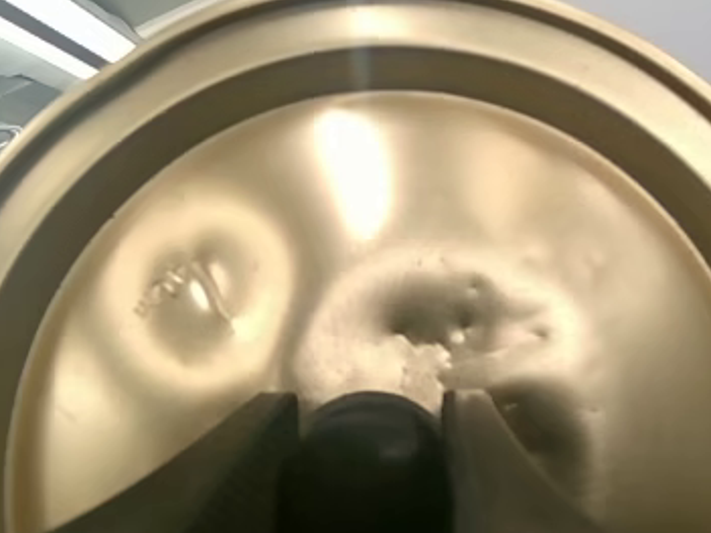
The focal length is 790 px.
Prompt: Please tell me the depth of the surface at (373,448) as seen from the camera.
(1) 0.196 m
(2) 0.115 m
Response: (2) 0.115 m

Prompt: I want to know how far the surface at (371,412) is from the camera.
(1) 0.119 m
(2) 0.245 m
Response: (1) 0.119 m

Prompt: How much distance separates the camera from the surface at (408,454)?
(1) 0.114 m
(2) 0.041 m
(3) 0.192 m
(4) 0.068 m
Response: (1) 0.114 m

